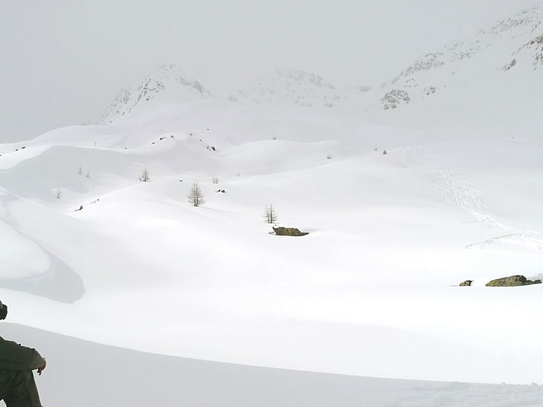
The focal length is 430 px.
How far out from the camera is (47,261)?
11.2 metres

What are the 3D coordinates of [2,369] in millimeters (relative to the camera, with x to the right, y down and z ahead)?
(-2104, 1300, 3260)

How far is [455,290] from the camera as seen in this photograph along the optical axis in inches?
357

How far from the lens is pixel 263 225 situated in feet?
62.4

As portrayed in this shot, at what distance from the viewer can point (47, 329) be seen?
259 inches

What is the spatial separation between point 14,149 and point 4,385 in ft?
168

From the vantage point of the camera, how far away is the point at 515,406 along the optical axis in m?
4.18

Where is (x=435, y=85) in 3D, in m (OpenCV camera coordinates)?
(27.30, -19.52, 72.94)

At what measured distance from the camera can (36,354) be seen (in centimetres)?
340

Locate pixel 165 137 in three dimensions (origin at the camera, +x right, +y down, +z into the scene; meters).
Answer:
(-12.95, -8.02, 52.47)

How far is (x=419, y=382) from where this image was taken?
4.96 metres

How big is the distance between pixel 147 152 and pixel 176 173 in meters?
4.74

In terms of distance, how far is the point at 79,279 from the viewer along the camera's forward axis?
1149cm

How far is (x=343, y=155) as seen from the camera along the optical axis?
1642 inches
